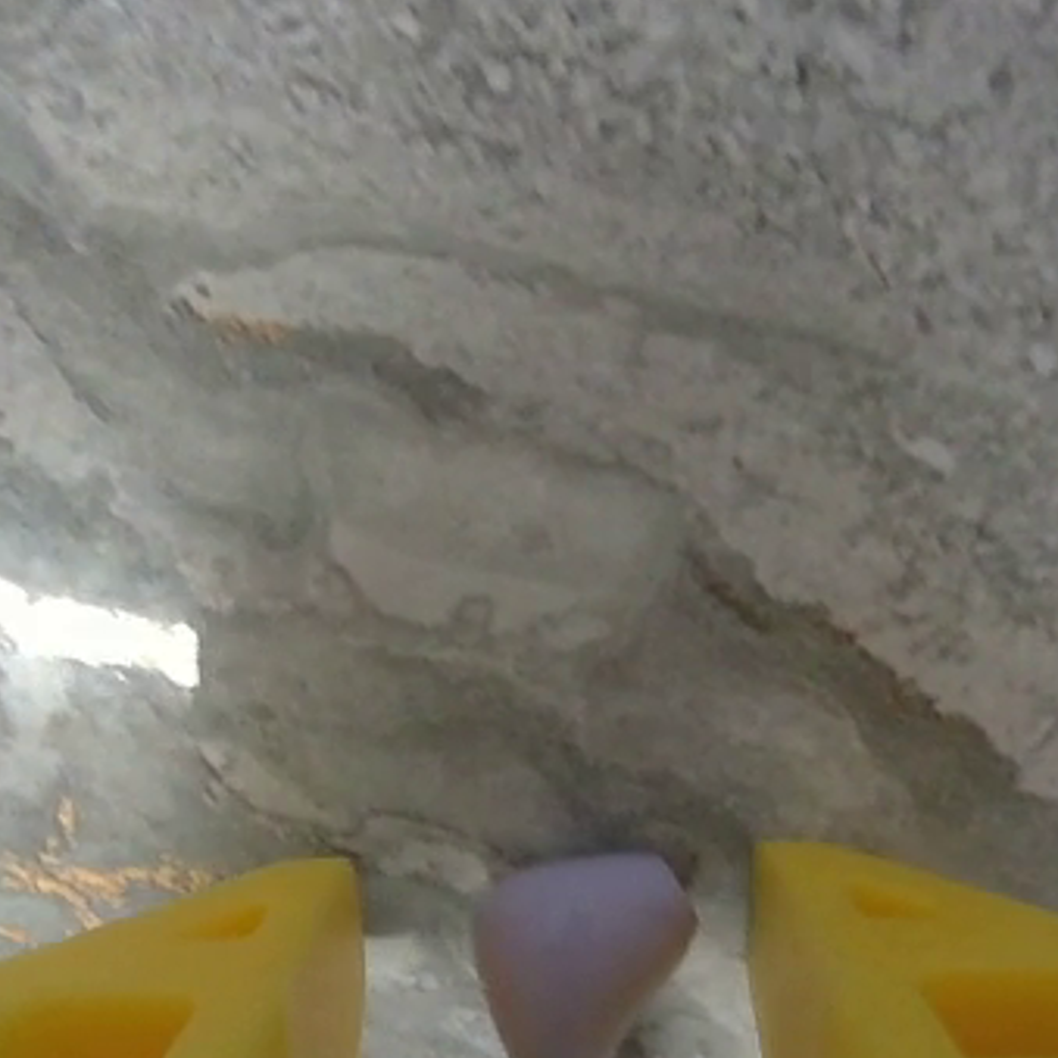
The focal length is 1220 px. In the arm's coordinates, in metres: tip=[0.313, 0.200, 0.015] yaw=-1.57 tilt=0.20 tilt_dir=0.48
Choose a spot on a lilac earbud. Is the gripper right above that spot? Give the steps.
Lilac earbud: at (582, 940)
Going straight down, the gripper lands at: (554, 905)
Gap right in the image: about 0.002 m
Gap up in the image: about 0.000 m
Image right, in the arm's axes = (cos(yaw), sin(yaw)) = (cos(-1.57), sin(-1.57)) = (0.001, -1.000)
Image up, in the arm's axes = (-sin(yaw), cos(yaw)) = (1.000, 0.001)
Move = gap right * image right + gap up * image up = 0.002 * (0.001, -1.000) + 0.000 * (1.000, 0.001) = (0.000, -0.002) m
Goal = tip + move = (0.313, 0.200) + (0.000, -0.002) = (0.313, 0.198) m
Distance to move = sqrt(0.000^2 + (-0.002)^2) = 0.002 m
Lined up (within 0.02 m)? 0.002 < 0.02, so yes
